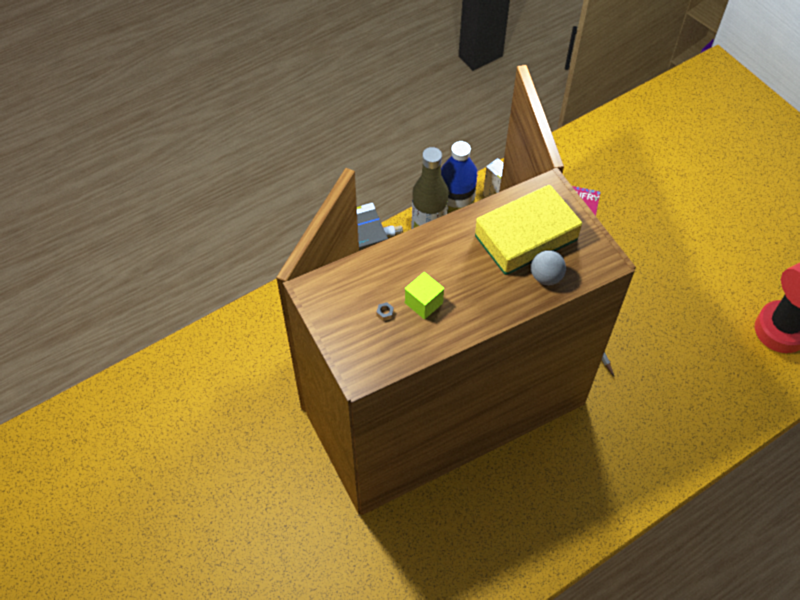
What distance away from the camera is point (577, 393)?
1.49 meters

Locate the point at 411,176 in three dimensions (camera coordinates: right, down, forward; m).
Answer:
(0.032, -0.348, 2.703)

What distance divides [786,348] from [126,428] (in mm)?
1077

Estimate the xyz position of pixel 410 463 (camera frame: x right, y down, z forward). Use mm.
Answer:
(15, 234, 1372)

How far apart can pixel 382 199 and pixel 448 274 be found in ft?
4.81

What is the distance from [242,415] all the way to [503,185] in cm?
57.7

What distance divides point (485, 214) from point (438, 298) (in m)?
0.14

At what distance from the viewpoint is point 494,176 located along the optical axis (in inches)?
67.11

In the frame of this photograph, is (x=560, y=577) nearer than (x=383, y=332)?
No

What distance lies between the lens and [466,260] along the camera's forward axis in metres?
1.23

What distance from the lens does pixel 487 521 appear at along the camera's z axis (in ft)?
4.72

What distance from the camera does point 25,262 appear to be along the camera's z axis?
8.336ft

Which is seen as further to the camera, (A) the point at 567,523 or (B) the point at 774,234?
(B) the point at 774,234

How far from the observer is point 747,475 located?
222.7cm

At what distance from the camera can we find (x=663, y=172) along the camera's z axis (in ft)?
5.92

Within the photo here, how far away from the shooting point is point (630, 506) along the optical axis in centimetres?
145.4

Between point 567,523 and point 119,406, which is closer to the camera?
point 567,523
